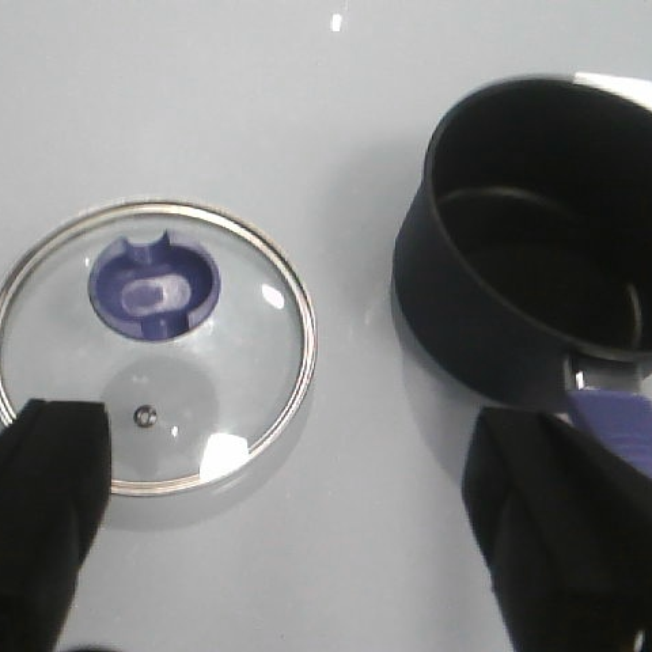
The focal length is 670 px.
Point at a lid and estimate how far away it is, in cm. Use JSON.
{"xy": [159, 311], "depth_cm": 31.4}
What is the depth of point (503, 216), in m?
0.44
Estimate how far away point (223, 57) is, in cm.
48.3
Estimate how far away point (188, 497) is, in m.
0.33
